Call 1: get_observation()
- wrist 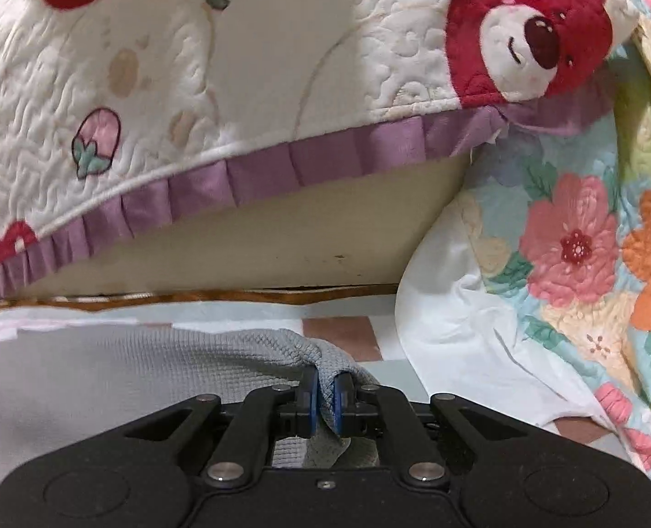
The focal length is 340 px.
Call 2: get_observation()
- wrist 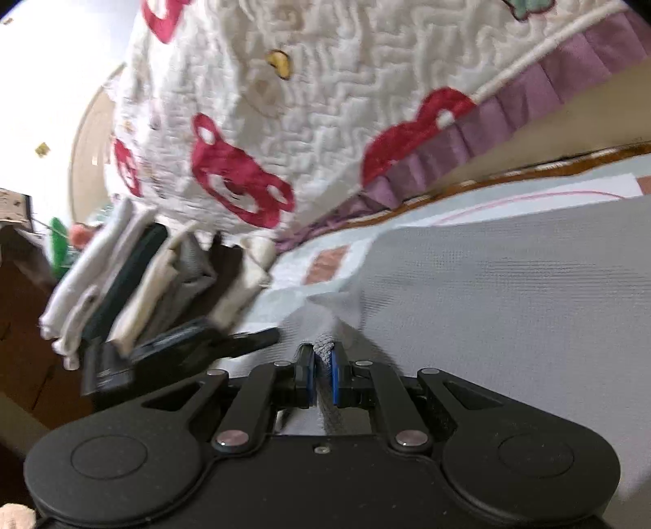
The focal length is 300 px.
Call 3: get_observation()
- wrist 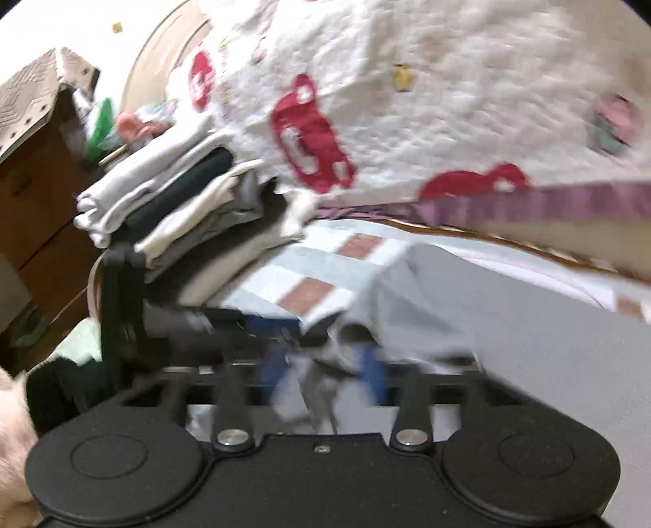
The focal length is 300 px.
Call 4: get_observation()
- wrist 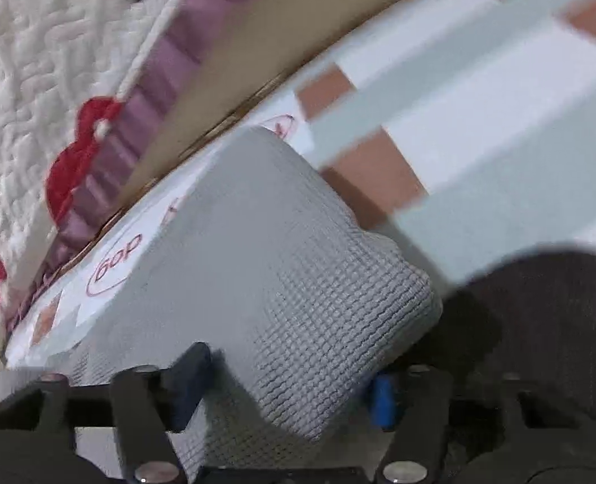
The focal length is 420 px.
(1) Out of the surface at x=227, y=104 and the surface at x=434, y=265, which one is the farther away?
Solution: I think the surface at x=227, y=104.
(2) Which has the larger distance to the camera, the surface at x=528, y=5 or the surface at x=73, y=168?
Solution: The surface at x=73, y=168 is further away.
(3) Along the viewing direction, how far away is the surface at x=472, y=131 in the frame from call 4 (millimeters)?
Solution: It's about 198 mm away.
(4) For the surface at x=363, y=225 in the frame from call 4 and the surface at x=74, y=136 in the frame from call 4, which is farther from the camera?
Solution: Looks like the surface at x=74, y=136 in the frame from call 4.
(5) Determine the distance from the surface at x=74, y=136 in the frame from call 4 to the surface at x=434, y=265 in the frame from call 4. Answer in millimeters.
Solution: I'd say 399 mm.
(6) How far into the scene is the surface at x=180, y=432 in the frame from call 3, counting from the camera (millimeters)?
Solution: 53 mm.
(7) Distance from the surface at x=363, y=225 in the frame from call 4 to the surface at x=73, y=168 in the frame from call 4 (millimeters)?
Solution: About 368 mm apart.
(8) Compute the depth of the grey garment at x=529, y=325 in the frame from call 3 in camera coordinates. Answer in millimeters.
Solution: I'd say 264 mm.
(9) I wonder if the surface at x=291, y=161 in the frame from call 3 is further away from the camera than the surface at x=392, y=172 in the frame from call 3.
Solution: Yes.
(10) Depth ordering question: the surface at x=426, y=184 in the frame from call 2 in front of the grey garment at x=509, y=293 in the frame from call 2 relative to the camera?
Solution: No.
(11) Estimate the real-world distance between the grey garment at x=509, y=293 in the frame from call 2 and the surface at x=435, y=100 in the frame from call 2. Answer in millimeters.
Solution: About 205 mm, straight-line.
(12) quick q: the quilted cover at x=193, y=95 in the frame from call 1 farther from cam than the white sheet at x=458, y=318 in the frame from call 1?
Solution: No.
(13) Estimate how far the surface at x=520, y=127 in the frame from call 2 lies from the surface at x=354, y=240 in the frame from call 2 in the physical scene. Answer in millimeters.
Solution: About 270 mm apart.
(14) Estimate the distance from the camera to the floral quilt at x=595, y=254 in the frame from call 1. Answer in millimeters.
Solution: It's about 311 mm away.
